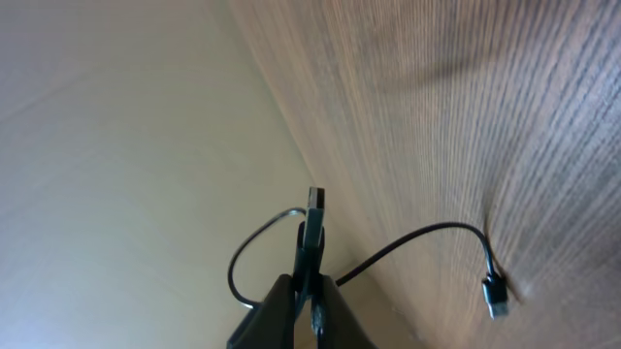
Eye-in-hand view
The nearer to the camera, of the spot at (362,333) and the spot at (250,214), is the spot at (362,333).
The camera's distance to the spot at (407,148) comes out to 0.220 m.
The camera is separated from the spot at (216,225) by 0.594 m.
The spot at (168,193) appears at a camera distance of 0.500 m.
The camera depth at the spot at (506,216) is 0.170 m.
